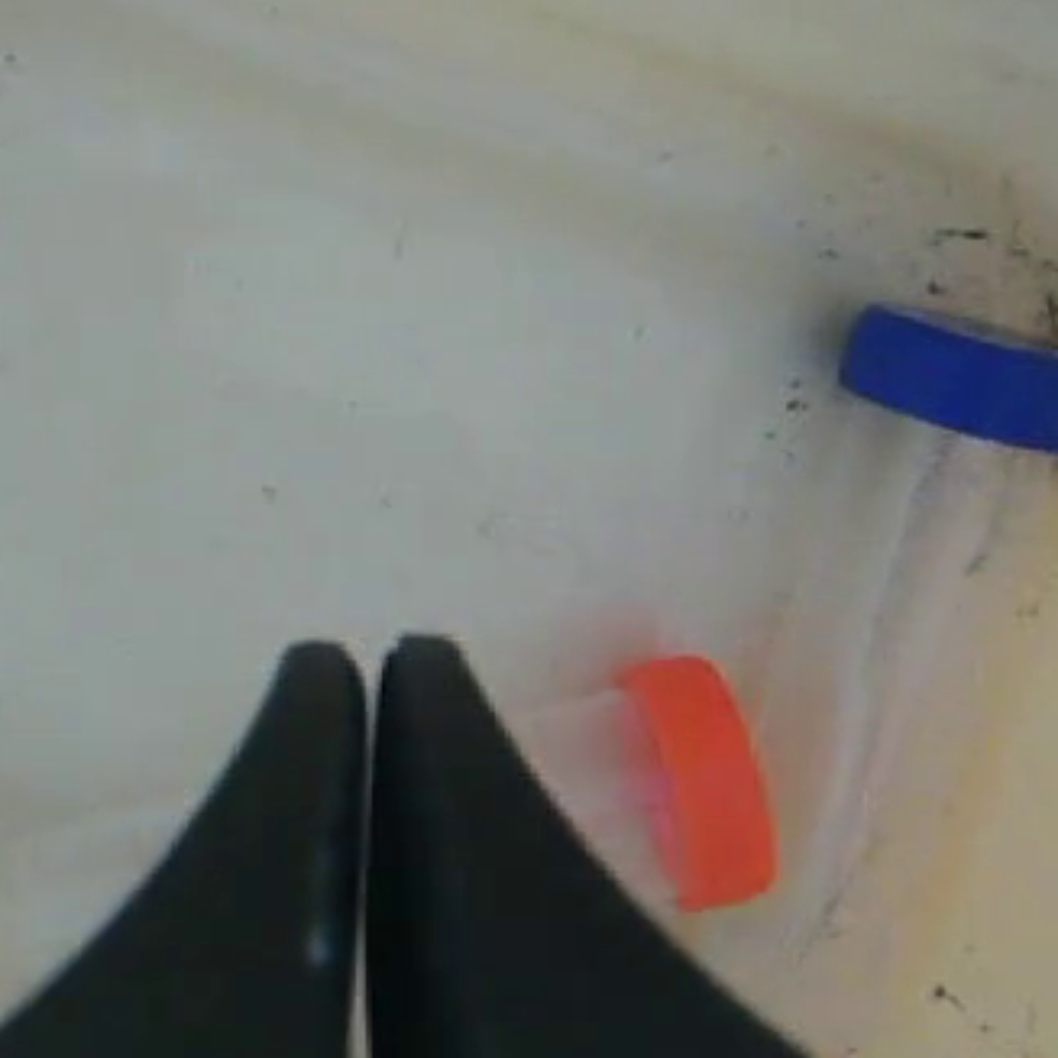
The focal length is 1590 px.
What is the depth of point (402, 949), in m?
0.09
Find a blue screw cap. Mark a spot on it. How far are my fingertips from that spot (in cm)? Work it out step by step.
Where the fingertips would meet: at (378, 754), depth: about 12.0 cm
Blue screw cap: at (969, 380), depth: about 23.7 cm
Forward = object depth - fingertip depth = 23.7 - 12.0 = 11.7 cm
Right of the fingertips: about 8.7 cm
Down from the fingertips: about -2.5 cm
Total distance = sqrt(forward^2 + right^2 + down^2) = sqrt(11.7^2 + 8.7^2 + (-2.5)^2) = 14.8 cm
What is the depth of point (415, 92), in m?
0.24
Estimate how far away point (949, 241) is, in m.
0.25
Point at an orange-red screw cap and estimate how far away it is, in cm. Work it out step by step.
Position in the image: (684, 781)
Opposite edges: (663, 654), (738, 905)
Span in the image = sqrt((738 - 663)^2 + (905 - 654)^2) = 262 px
True span: about 3.9 cm
Depth = focal length * true span / span in the image = 1590 * 3.9 / 262 = 23.7 cm
